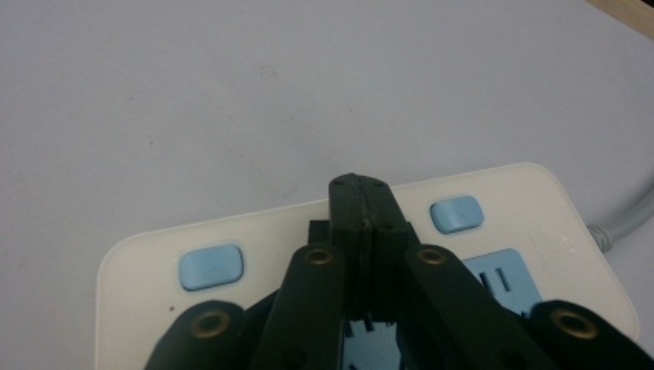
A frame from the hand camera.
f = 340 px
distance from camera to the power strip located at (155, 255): 0.100 m
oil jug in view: no
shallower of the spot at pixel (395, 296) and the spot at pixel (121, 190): the spot at pixel (395, 296)
